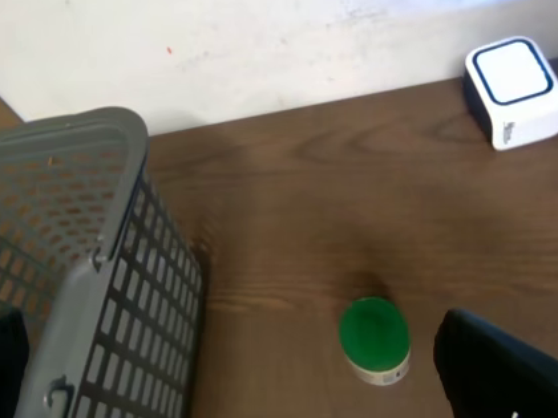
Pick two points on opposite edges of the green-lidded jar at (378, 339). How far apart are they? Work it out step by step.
Physical size ≈ 6.4 cm
Opposite edges: (347, 355), (407, 325)
Size in the image = √((407 - 347)² + (355 - 325)²) = 67 px
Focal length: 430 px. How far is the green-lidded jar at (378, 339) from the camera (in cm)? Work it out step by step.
Depth = focal length · physical size / size in the image = 430 · 6.4 / 67 = 41.1 cm
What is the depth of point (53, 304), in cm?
62.5
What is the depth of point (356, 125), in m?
0.671
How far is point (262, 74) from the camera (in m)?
0.691
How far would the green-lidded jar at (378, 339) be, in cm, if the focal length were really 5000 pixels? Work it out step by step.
Depth = focal length · physical size / size in the image = 5000 · 6.4 / 67 = 477.6 cm
